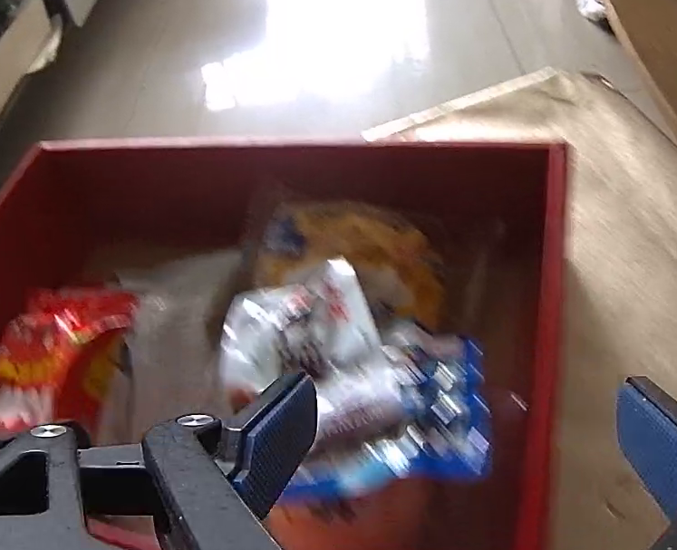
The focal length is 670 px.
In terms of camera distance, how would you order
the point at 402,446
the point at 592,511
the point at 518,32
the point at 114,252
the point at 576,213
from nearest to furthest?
the point at 402,446
the point at 592,511
the point at 576,213
the point at 114,252
the point at 518,32

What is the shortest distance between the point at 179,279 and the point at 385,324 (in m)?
0.110

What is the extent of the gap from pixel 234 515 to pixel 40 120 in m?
1.128

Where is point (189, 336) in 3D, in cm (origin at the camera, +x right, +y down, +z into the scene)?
(-6.6, 2.7, 29.2)

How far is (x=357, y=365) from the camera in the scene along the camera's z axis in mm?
222

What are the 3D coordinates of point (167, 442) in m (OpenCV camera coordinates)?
(-0.025, 0.024, 0.093)

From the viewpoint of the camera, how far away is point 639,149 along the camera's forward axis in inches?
13.04

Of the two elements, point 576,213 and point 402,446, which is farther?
point 576,213

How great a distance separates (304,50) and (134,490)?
0.994 metres

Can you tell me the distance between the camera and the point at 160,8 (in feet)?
4.044

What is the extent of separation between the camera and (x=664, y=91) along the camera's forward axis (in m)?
0.594

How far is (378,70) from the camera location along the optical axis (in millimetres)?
929

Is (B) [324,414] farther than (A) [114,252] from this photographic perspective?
No

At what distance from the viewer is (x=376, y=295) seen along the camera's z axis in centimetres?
26.6

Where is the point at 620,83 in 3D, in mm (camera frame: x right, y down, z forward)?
(359, -248, 795)

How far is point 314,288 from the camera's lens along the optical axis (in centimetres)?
25.5

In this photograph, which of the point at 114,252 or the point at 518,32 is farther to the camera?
the point at 518,32

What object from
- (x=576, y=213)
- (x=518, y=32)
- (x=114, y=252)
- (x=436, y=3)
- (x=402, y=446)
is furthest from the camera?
(x=436, y=3)

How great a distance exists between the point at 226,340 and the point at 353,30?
2.865 feet

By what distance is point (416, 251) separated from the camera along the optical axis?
27.4 cm

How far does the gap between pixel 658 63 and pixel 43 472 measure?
0.696 meters

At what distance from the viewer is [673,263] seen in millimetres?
285

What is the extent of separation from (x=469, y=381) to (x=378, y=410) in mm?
31
